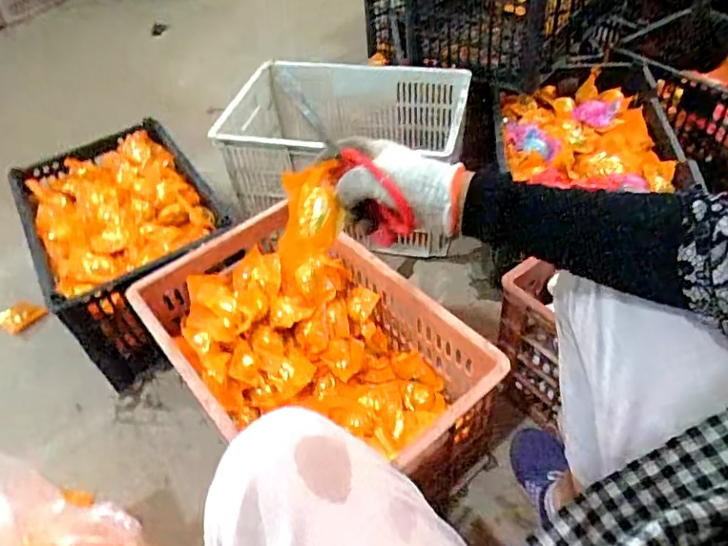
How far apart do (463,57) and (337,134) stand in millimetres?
353

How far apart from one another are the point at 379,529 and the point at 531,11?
99.7cm

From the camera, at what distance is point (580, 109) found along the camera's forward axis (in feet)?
3.352

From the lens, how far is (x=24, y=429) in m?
0.944

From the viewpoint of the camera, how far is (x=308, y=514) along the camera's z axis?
1.136 feet

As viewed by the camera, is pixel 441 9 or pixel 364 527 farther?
pixel 441 9

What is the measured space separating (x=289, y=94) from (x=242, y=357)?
0.688 meters

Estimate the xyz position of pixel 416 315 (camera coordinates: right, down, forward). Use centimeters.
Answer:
(7.3, 5.9, 73.8)

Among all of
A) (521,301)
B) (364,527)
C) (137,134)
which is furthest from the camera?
(137,134)

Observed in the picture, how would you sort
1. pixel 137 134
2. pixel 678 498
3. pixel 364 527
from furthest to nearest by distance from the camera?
pixel 137 134, pixel 678 498, pixel 364 527

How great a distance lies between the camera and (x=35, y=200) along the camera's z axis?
1.046m

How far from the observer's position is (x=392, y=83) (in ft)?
3.684

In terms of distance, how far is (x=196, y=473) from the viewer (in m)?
0.807

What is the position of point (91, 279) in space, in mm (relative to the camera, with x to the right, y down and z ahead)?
(-462, 11, 896)

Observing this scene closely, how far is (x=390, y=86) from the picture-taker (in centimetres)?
114.4

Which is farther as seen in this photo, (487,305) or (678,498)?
(487,305)

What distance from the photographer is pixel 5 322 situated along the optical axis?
1.060 metres

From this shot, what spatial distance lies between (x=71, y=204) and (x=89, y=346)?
351 millimetres

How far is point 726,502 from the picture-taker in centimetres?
35.7

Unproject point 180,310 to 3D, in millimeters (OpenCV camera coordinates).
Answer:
(-295, 61, 851)

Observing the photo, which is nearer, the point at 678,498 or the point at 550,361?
the point at 678,498

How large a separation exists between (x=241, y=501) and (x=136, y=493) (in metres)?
0.551

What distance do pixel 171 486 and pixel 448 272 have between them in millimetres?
611
